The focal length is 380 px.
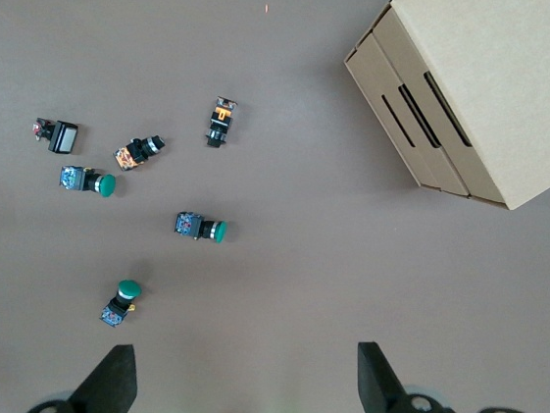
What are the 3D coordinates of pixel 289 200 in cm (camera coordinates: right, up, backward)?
(2.5, 1.0, -64.0)

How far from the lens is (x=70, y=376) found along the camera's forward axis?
0.688 meters

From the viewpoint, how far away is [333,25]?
1.965 feet

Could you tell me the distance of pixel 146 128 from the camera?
2.038ft

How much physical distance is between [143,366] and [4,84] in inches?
21.07

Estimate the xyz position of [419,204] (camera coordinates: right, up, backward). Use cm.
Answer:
(24.3, 0.3, -64.1)

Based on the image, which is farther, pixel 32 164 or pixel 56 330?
pixel 56 330

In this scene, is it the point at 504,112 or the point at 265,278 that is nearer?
the point at 504,112

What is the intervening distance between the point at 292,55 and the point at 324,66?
53mm

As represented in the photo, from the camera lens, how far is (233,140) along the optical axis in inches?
24.59

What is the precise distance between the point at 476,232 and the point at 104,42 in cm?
69.2

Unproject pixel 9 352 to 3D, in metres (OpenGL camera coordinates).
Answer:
(-0.487, -0.268, -0.680)

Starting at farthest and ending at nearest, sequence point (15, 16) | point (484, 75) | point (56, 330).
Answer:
point (56, 330)
point (15, 16)
point (484, 75)

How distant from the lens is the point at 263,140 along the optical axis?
625mm

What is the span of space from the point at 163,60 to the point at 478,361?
75.8 cm

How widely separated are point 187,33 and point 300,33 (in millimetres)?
178

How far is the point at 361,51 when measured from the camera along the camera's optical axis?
510 millimetres

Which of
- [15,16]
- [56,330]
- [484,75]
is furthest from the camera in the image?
[56,330]

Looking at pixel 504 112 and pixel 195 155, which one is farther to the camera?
pixel 195 155

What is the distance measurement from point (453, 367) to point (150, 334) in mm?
554

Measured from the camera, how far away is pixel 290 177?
0.634 m

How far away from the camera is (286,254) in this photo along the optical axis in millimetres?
654

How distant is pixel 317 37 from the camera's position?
0.601 m
